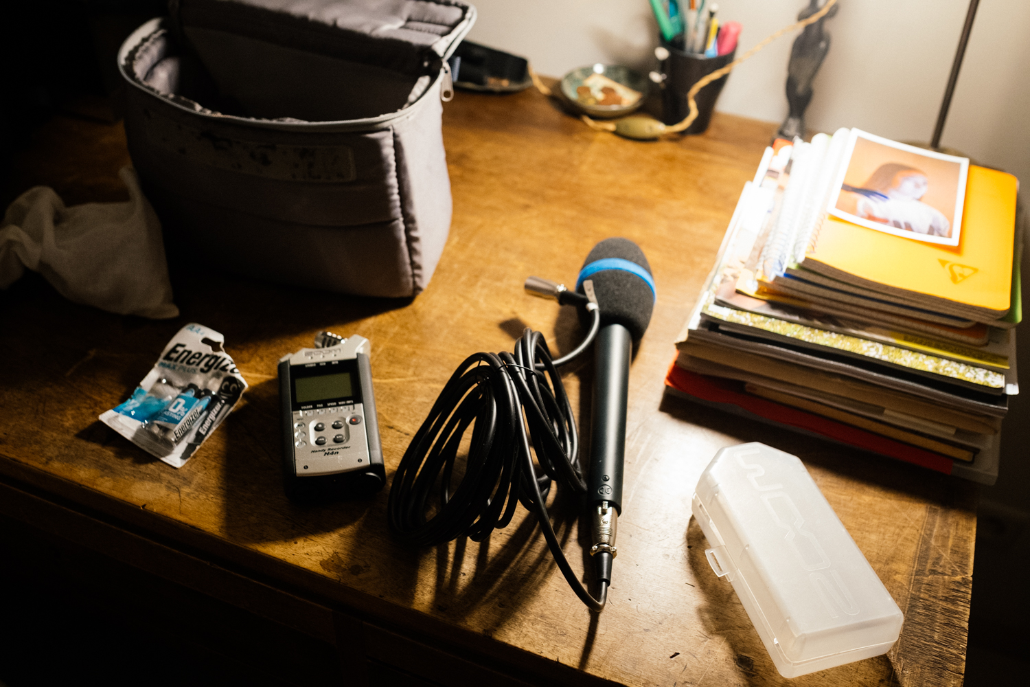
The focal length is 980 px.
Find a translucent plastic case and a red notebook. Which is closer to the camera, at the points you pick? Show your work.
Translucent plastic case: pixel (792, 561), depth ≈ 63.0 cm
Red notebook: pixel (797, 418), depth ≈ 74.4 cm
Comparison: 63.0 < 74.4
Closer to the camera: translucent plastic case
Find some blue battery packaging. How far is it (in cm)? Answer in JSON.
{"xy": [180, 396], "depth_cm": 73.2}
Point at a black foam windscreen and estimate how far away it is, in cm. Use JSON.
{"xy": [620, 286], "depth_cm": 78.2}
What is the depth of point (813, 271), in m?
0.72
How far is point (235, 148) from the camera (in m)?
0.75
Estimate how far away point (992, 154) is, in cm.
98.7
